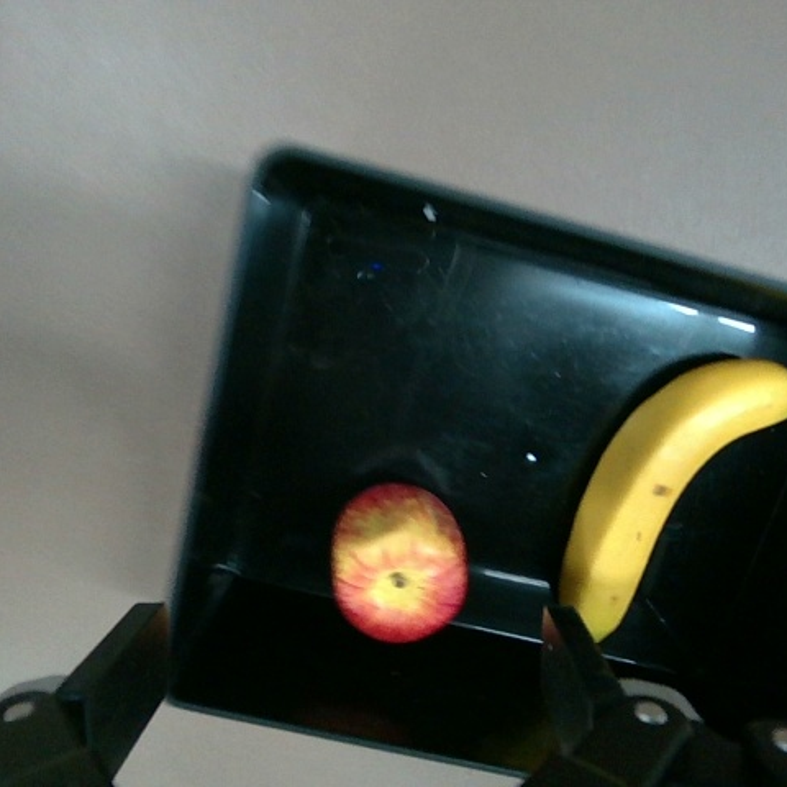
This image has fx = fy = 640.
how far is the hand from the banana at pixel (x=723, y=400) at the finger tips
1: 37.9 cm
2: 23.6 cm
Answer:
2
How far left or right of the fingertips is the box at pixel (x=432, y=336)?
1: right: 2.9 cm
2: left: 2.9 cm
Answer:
1
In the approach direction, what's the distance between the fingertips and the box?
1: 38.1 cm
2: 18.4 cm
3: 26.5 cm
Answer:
2
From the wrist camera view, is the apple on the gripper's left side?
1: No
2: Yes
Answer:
1
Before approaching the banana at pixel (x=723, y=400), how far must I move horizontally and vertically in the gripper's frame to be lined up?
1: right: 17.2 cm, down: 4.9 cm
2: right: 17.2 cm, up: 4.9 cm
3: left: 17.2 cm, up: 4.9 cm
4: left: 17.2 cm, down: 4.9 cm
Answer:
2
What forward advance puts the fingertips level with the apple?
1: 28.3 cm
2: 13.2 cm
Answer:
2
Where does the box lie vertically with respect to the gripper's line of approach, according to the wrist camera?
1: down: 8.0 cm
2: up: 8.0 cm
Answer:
2
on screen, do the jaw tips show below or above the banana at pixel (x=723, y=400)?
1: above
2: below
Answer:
2
